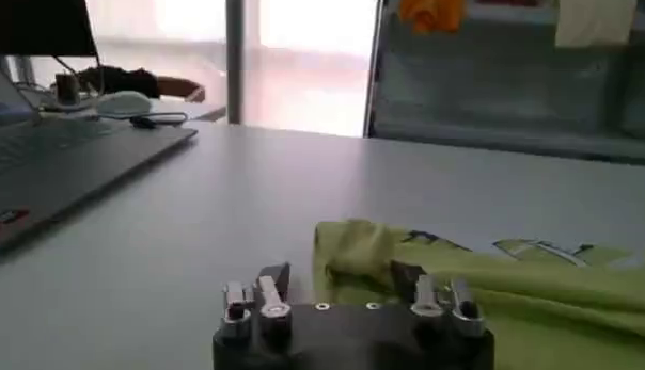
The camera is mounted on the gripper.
Prompt: By how much does the camera's distance to the spot at pixel (262, 191) exceed its distance to the spot at pixel (587, 352) in millimeters?
Response: Approx. 190 mm

Prompt: Estimate the distance between the camera and the spot at pixel (552, 69). Measure in millimeters.
Response: Approx. 1375 mm

Prompt: Please determine how far apart the spot at pixel (40, 190) and the spot at pixel (543, 308) are. Measure in millimeters.
Response: Approx. 387 mm

Prompt: I need to know which is nearer the camera, the spot at pixel (40, 190) or the spot at pixel (532, 80).
Response: The spot at pixel (40, 190)

Prompt: Is it the spot at pixel (221, 33) or the spot at pixel (543, 308) that's closer to the camera?
Response: The spot at pixel (543, 308)

